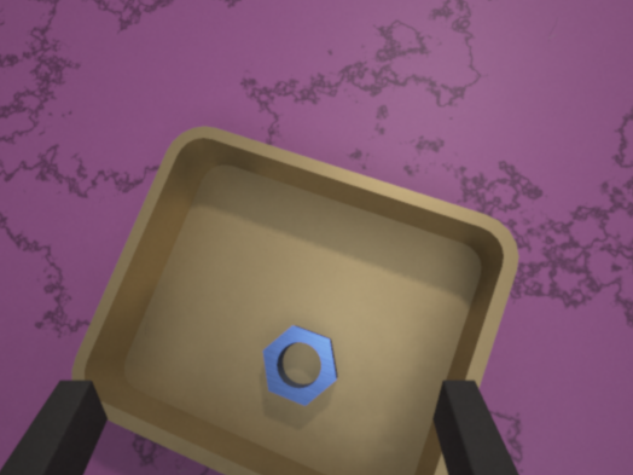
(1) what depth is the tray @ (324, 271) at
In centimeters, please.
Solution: 18.0 centimetres.
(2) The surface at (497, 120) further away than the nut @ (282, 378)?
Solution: Yes.
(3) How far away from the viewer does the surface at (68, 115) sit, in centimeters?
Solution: 21.2 centimetres.
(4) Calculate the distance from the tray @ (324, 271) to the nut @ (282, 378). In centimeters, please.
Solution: 4.7 centimetres.
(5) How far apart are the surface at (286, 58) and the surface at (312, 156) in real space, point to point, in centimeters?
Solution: 5.0 centimetres.
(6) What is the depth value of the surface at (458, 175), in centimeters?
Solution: 18.7 centimetres.
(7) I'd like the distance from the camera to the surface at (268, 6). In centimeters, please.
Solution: 21.4 centimetres.
